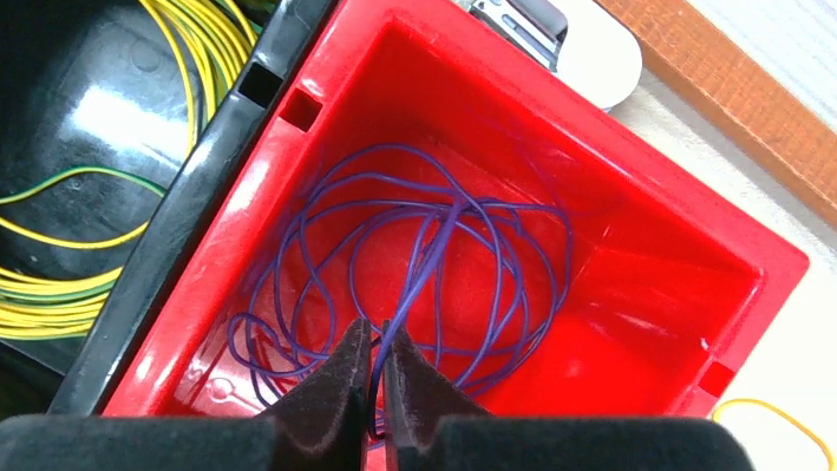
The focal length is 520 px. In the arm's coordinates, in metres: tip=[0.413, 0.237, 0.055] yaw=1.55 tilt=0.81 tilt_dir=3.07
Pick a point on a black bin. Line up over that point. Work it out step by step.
Black bin: at (189, 209)
Going straight down, the gripper lands at: (370, 309)
Offset right in the image ≈ -0.041 m
Offset up in the image ≈ 0.033 m
Image right, in the arm's axes = (cos(yaw), sin(yaw)) = (cos(1.55), sin(1.55)) = (0.021, 1.000)
Image up, in the arm's axes = (-sin(yaw), cos(yaw)) = (-1.000, 0.021)
Move = offset right · image right + offset up · image up = -0.041 · (0.021, 1.000) + 0.033 · (-1.000, 0.021) = (-0.034, -0.040) m
Target = tip + move = (0.413, 0.237) + (-0.034, -0.040) = (0.379, 0.197) m
Distance to move = √((-0.034)² + (-0.040)²) = 0.052 m
Lined up before the move (within 0.02 m)? 0.052 ≥ 0.02, so no
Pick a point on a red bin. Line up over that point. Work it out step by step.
Red bin: at (627, 280)
Going straight down, the gripper lands at: (370, 309)
Offset right in the image ≈ 0.076 m
Offset up in the image ≈ 0.015 m
Image right, in the arm's axes = (cos(yaw), sin(yaw)) = (cos(1.55), sin(1.55)) = (0.021, 1.000)
Image up, in the arm's axes = (-sin(yaw), cos(yaw)) = (-1.000, 0.021)
Move = offset right · image right + offset up · image up = 0.076 · (0.021, 1.000) + 0.015 · (-1.000, 0.021) = (-0.013, 0.076) m
Target = tip + move = (0.413, 0.237) + (-0.013, 0.076) = (0.400, 0.313) m
Distance to move = √((-0.013)² + 0.076²) = 0.077 m
Lined up before the move (within 0.02 m)? 0.077 ≥ 0.02, so no
